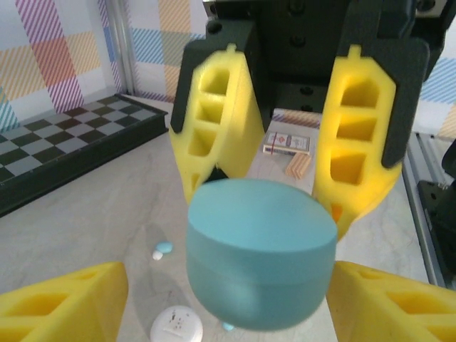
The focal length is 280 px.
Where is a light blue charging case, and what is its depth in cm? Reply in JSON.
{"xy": [261, 240], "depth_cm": 5.9}
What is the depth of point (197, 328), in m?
0.26
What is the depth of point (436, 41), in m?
0.10
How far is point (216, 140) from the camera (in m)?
0.10
